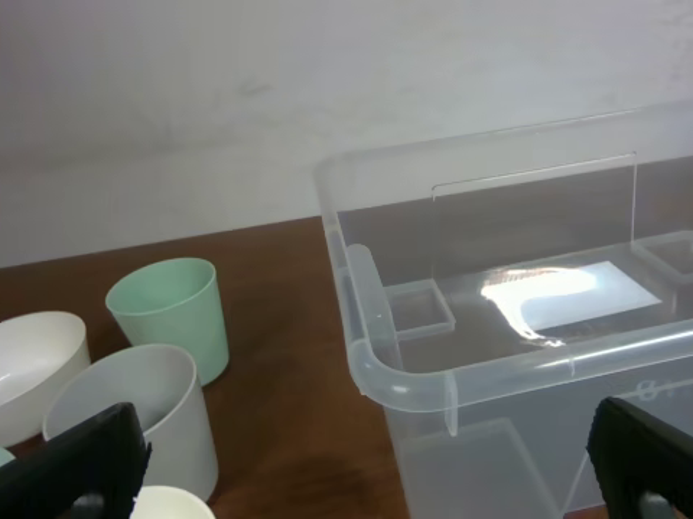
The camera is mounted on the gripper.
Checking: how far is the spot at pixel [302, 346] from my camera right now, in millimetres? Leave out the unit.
393

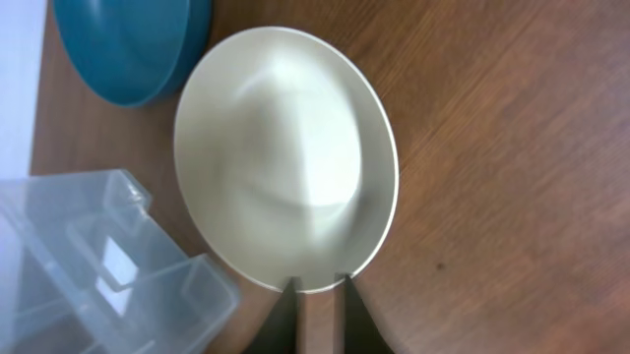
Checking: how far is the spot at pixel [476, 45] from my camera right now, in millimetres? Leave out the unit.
203

